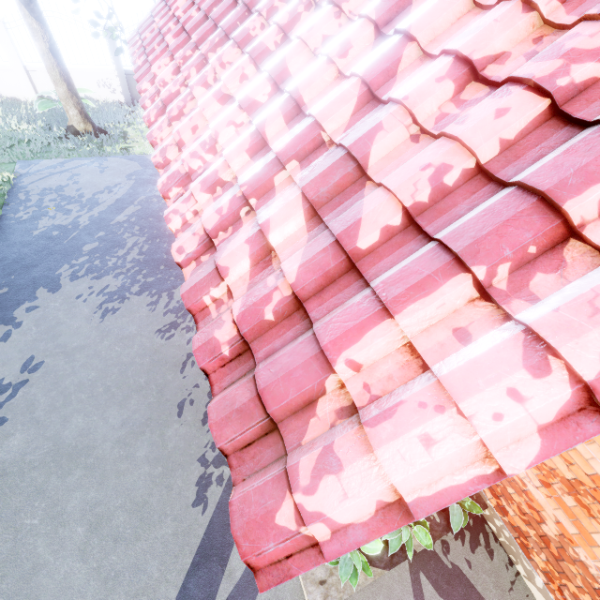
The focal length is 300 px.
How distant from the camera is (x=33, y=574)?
3.65 metres

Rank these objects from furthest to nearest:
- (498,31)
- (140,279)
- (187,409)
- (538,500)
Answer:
(140,279)
(187,409)
(538,500)
(498,31)

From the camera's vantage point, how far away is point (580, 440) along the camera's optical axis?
108cm

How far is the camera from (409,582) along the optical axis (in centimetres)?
404

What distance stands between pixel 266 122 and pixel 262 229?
1.19 metres

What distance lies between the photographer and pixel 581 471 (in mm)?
3213

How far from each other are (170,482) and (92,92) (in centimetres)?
1380

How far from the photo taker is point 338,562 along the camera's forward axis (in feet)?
12.4

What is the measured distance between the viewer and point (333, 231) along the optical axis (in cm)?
186

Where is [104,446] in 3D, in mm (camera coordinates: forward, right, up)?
(4609, -3003, -2254)

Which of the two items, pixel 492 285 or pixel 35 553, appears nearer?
pixel 492 285

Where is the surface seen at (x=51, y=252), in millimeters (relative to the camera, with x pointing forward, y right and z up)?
(7000, -5808, 1105)

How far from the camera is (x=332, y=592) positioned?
146 inches

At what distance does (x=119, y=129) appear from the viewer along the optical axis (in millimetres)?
11336

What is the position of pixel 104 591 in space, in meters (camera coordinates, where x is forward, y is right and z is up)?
(3.64, -2.37, -3.53)

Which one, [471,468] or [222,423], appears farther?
[222,423]

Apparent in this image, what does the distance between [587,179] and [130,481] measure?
18.9ft

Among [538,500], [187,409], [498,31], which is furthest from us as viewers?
[187,409]

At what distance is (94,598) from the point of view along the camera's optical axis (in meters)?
3.59

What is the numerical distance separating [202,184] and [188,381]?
3.77 meters

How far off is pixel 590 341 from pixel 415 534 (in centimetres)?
420

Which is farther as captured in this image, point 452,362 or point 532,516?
point 532,516

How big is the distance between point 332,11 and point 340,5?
0.10 m
